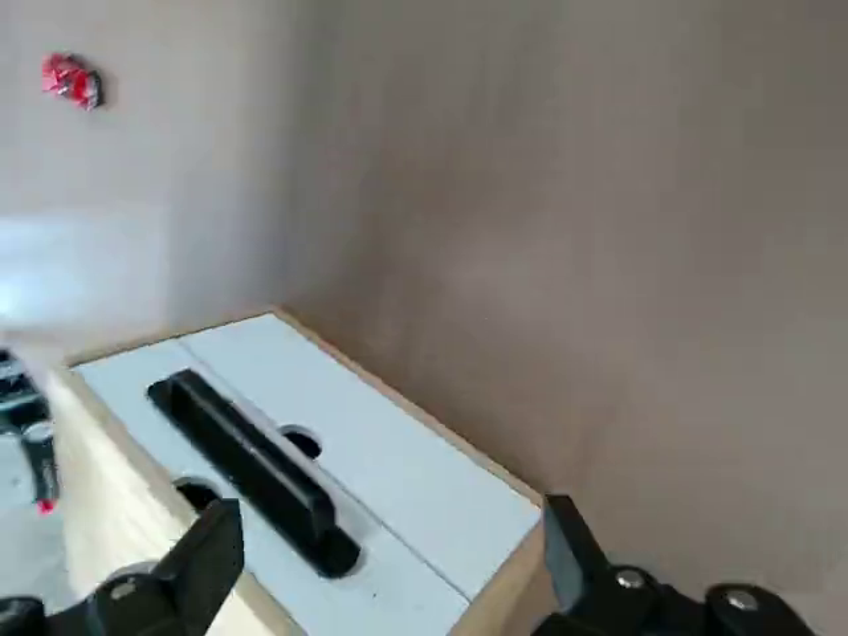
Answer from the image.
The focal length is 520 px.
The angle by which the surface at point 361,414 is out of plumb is 0°.
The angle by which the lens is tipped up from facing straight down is 41°.
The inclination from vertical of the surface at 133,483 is 88°.
